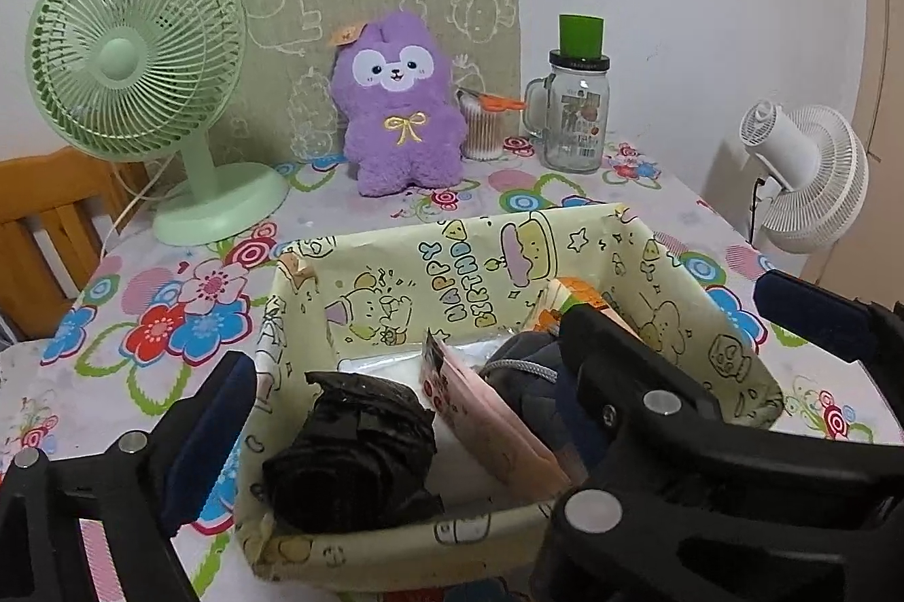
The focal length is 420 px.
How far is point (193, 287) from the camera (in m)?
0.347
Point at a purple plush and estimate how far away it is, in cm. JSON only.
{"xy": [395, 107], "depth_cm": 42.6}
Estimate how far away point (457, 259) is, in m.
0.221
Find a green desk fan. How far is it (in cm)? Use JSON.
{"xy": [141, 67], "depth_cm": 26.7}
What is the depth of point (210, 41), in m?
0.291
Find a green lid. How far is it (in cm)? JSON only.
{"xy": [582, 38], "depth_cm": 39.0}
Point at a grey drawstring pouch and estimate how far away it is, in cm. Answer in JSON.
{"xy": [525, 367], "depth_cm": 16.2}
